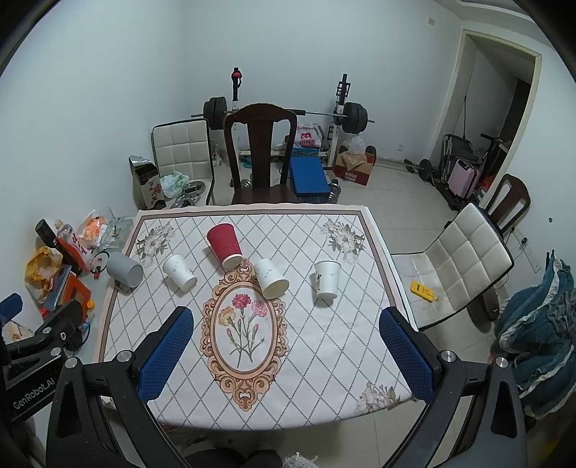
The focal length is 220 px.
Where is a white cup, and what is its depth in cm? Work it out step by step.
Location: (270, 278)
Edges: (254, 264), (281, 295)
Size in the image = √((281 - 254)² + (295 - 264)²) = 41 px
Actual size ≈ 10.8 cm
Depth = focal length · actual size / size in the image = 220 · 10.8 / 41 = 58.0 cm
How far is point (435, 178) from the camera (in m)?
2.453
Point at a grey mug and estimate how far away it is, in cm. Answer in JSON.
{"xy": [124, 270], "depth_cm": 49.8}
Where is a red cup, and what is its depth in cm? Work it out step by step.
Location: (224, 241)
Edges: (217, 224), (232, 269)
Size in the image = √((232 - 217)² + (269 - 224)²) = 47 px
Actual size ≈ 13.2 cm
Depth = focal length · actual size / size in the image = 220 · 13.2 / 47 = 61.8 cm
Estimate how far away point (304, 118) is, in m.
2.118
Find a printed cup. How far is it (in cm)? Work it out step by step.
Location: (326, 279)
Edges: (327, 260), (327, 299)
Size in the image = 299 - 260 = 39 px
Actual size ≈ 10.1 cm
Depth = focal length · actual size / size in the image = 220 · 10.1 / 39 = 57.0 cm
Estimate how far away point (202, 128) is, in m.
1.194
